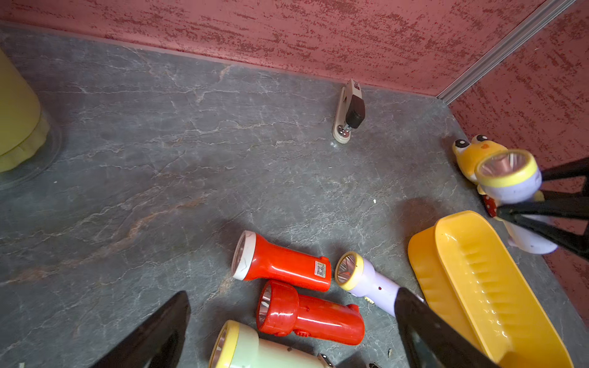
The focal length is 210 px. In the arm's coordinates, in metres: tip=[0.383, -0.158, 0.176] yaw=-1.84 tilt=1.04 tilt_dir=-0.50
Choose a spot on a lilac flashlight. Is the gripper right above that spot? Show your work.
Lilac flashlight: pixel (359, 279)
Going straight down, the gripper lands at: (238, 306)
Gap right in the picture ≈ 0.133 m
Gap up in the picture ≈ 0.026 m
Picture right, in the arm's axes = (cos(yaw), sin(yaw)) = (cos(-1.84), sin(-1.84)) = (-0.266, -0.964)
Picture up, in the arm's axes = (-sin(yaw), cos(yaw)) = (0.964, -0.266)
Move = gap right × picture right + gap up × picture up = 0.133 × (-0.266, -0.964) + 0.026 × (0.964, -0.266) = (-0.010, -0.135) m
New position = tip + move = (0.383, -0.158) + (-0.010, -0.135) = (0.373, -0.293) m
Distance to move = √((-0.010)² + (-0.135)²) = 0.135 m
Lined up (within 0.02 m)? 0.135 ≥ 0.02, so no
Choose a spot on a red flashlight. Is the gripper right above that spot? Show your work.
Red flashlight: pixel (289, 312)
Going straight down, the gripper lands at: (238, 306)
Gap right in the picture ≈ 0.044 m
Gap up in the picture ≈ -0.005 m
Picture right, in the arm's axes = (cos(yaw), sin(yaw)) = (cos(-1.84), sin(-1.84)) = (-0.266, -0.964)
Picture up, in the arm's axes = (-sin(yaw), cos(yaw)) = (0.964, -0.266)
Move = gap right × picture right + gap up × picture up = 0.044 × (-0.266, -0.964) + (-0.005) × (0.964, -0.266) = (-0.017, -0.041) m
New position = tip + move = (0.383, -0.158) + (-0.017, -0.041) = (0.366, -0.199) m
Distance to move = √((-0.017)² + (-0.041)²) = 0.044 m
Lined up (within 0.02 m)? 0.044 ≥ 0.02, so no
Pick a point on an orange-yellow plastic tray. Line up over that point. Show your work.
Orange-yellow plastic tray: pixel (475, 288)
Going straight down, the gripper lands at: (238, 306)
Gap right in the picture ≈ 0.411 m
Gap up in the picture ≈ 0.027 m
Picture right, in the arm's axes = (cos(yaw), sin(yaw)) = (cos(-1.84), sin(-1.84)) = (-0.266, -0.964)
Picture up, in the arm's axes = (-sin(yaw), cos(yaw)) = (0.964, -0.266)
Move = gap right × picture right + gap up × picture up = 0.411 × (-0.266, -0.964) + 0.027 × (0.964, -0.266) = (-0.083, -0.403) m
New position = tip + move = (0.383, -0.158) + (-0.083, -0.403) = (0.300, -0.561) m
Distance to move = √((-0.083)² + (-0.403)²) = 0.411 m
Already lined up (within 0.02 m)? 0.411 ≥ 0.02, so no
